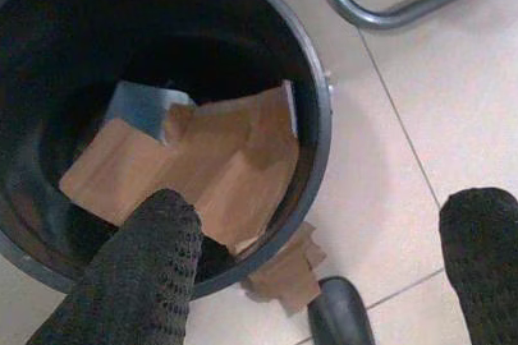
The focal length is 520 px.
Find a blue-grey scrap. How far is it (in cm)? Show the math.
Position in the image: (140, 111)
Opposite edges: (142, 132), (156, 87)
Size in pixels = sqrt((156 - 142)^2 + (132 - 87)^2) = 47 px
Physical size: about 5.2 cm
Distance from the camera = focal length * physical size / size in pixels = 520 * 5.2 / 47 = 57.5 cm
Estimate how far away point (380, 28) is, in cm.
66.1
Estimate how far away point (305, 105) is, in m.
0.398
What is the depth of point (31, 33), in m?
0.386
